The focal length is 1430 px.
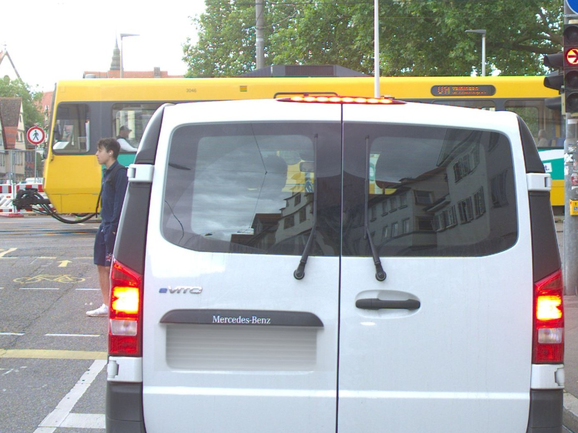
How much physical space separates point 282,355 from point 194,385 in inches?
15.5

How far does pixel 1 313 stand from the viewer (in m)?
15.3

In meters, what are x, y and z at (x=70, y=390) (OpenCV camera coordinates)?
(-1.59, 1.26, 10.45)

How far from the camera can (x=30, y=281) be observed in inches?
756

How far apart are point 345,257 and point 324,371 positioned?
437mm

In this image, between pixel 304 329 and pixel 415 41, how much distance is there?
4526 cm

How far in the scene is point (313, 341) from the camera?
5.48 meters

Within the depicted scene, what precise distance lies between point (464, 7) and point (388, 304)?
3752 cm

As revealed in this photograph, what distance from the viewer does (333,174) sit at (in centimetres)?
547

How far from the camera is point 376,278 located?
5.44 metres

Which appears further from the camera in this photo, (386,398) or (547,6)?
(547,6)

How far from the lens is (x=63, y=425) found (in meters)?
8.94

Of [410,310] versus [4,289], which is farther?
[4,289]

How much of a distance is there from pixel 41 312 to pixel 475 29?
28.1 metres

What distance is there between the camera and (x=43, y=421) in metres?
9.09

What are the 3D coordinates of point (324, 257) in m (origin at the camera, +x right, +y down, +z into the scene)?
(0.13, 0.15, 5.42)

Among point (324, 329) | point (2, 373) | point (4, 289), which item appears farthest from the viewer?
point (4, 289)

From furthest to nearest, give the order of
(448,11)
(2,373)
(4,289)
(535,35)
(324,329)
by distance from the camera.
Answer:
(535,35)
(448,11)
(4,289)
(2,373)
(324,329)

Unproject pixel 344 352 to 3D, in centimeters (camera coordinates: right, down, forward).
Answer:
(21, 51, 546)

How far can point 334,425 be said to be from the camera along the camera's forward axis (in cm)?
546

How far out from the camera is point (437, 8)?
42156 mm

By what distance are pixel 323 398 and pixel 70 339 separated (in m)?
7.95
